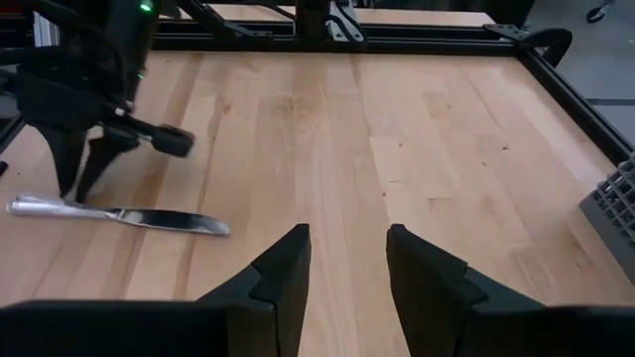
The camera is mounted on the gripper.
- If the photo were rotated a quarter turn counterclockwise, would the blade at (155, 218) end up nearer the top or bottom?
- bottom
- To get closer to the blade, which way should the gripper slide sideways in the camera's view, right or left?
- left
